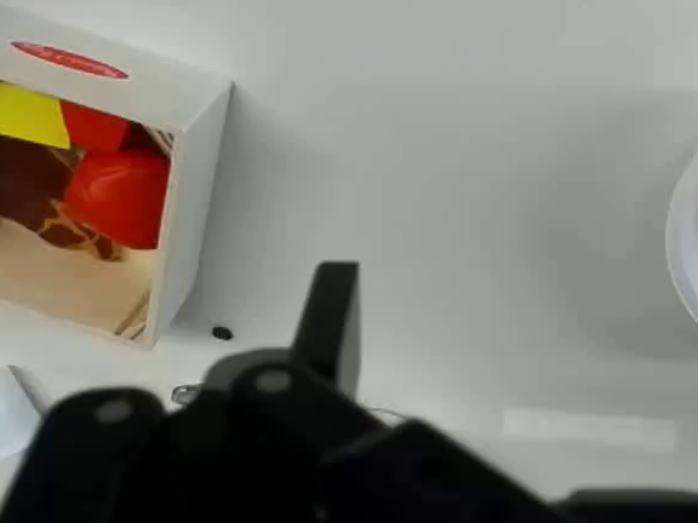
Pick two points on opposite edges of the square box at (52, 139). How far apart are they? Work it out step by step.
Real size ≈ 14.4 cm
Endpoints: (3, 299), (85, 33)
Size in the image = √((85 − 3)² + (299 − 33)²) = 278 px
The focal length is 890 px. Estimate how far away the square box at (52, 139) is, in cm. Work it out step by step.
Depth = focal length × real size ÷ size in the image = 890 × 14.4 ÷ 278 = 46.1 cm
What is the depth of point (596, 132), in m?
0.424
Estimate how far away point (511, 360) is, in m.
0.496
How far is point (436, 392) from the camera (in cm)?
51.6
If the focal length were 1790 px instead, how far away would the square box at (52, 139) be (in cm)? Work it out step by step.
Depth = focal length × real size ÷ size in the image = 1790 × 14.4 ÷ 278 = 92.7 cm
